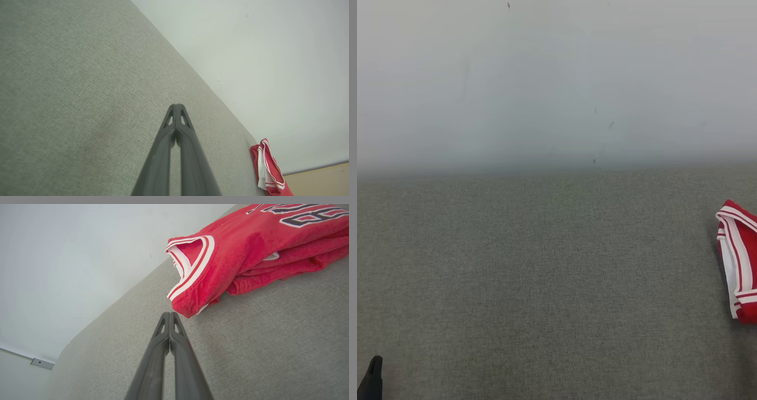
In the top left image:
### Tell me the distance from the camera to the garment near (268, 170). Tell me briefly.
15.1 in from the camera.

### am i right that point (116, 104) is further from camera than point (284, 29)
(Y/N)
N

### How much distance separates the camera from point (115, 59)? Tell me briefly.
I'd say 7.7 in.

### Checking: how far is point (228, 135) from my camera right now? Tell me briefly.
Around 14.5 in.

